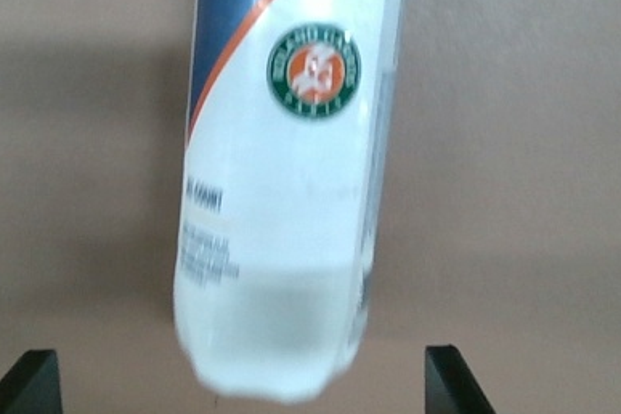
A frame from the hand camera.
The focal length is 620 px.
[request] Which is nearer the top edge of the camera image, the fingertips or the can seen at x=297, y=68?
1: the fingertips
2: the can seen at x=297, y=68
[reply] 2
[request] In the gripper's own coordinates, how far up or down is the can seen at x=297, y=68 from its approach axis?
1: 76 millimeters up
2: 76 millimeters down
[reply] 1
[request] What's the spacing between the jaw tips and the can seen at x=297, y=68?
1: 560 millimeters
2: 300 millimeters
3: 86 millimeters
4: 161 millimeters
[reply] 3
